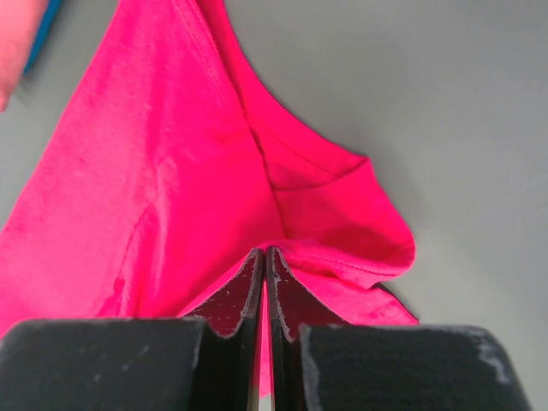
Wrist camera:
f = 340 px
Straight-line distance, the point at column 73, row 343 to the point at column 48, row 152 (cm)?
28.5 cm

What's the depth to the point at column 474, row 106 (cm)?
16.7 cm

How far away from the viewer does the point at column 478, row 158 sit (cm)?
17.4 cm

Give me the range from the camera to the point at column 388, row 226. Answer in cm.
20.0 cm

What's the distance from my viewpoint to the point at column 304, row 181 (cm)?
20.8 cm

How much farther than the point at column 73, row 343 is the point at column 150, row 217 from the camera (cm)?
22.0 cm

